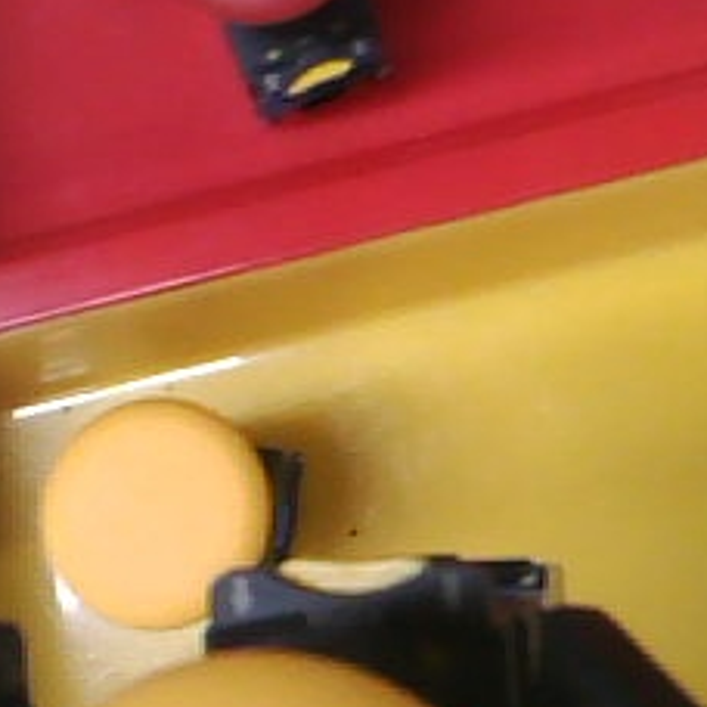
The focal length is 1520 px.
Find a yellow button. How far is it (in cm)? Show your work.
Location: (153, 503)
Edges: (73, 591), (233, 431)
Span in the image = sqrt((233 - 73)^2 + (591 - 431)^2) = 226 px
Physical span ≈ 3.7 cm
Distance from the camera = focal length * physical span / span in the image = 1520 * 3.7 / 226 = 24.9 cm
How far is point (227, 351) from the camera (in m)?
0.329
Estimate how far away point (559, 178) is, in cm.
29.6
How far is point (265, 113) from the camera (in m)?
0.318
